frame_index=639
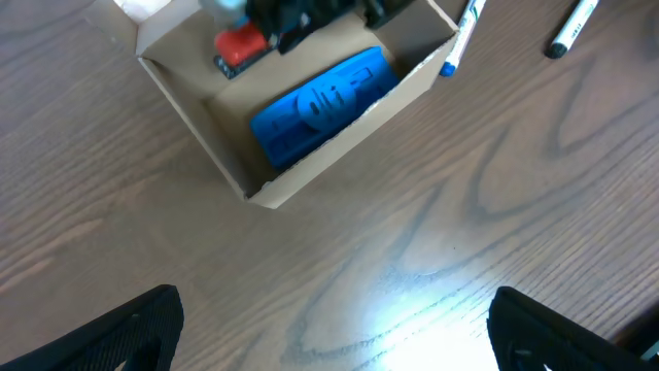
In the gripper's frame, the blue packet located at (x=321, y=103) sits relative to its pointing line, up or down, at 0.6 cm up.
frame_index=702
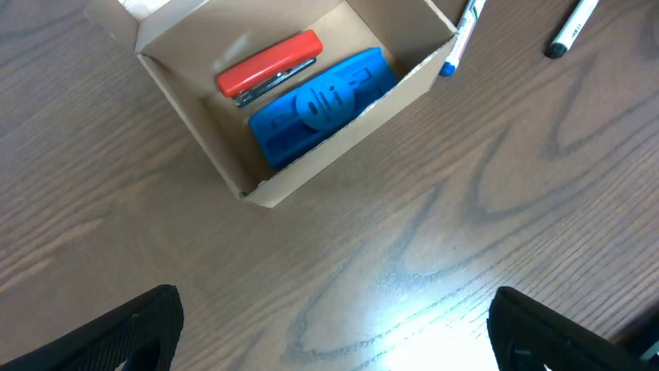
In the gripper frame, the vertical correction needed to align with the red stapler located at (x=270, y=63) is 3.9 cm up.
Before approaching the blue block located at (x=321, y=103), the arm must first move 0.9 cm left and 0.6 cm up.
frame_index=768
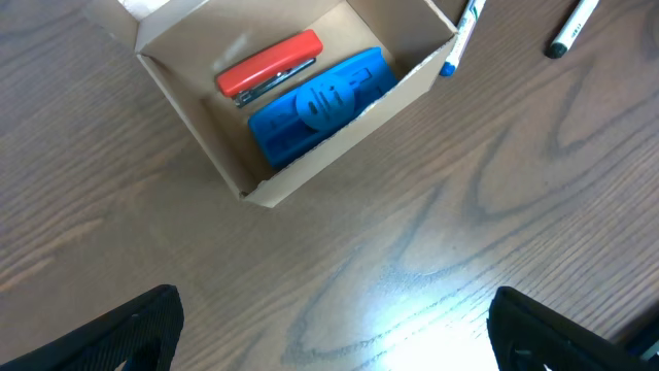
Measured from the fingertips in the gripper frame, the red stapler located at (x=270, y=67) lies 5.6 cm left, 3.6 cm up and 24.8 cm forward.
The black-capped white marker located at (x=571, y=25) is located 36.6 cm from the end effector's fingertips.
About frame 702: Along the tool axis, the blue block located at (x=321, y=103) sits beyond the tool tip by 23.3 cm.
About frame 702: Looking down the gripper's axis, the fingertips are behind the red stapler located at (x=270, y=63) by 25.0 cm.
